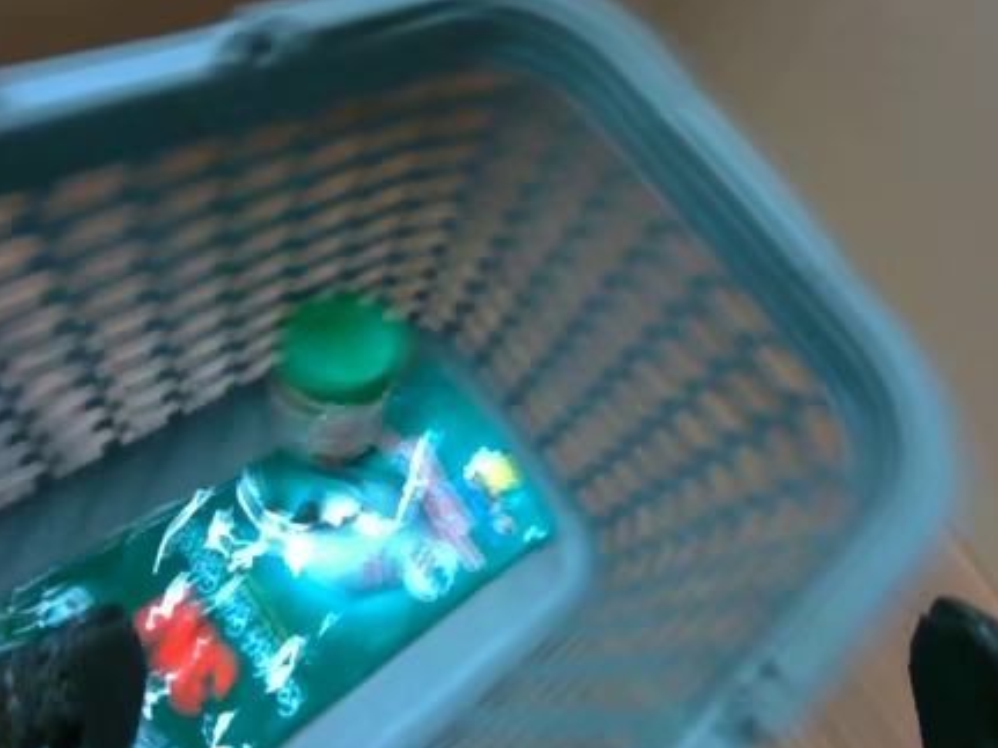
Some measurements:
Q: In gripper-forward terms, how far away is the jar from the tips?
(A) 278 mm
(B) 169 mm
(C) 102 mm
A: A
Q: How far to the side of the end effector does the jar lie?
(A) left: 97 mm
(B) right: 97 mm
A: A
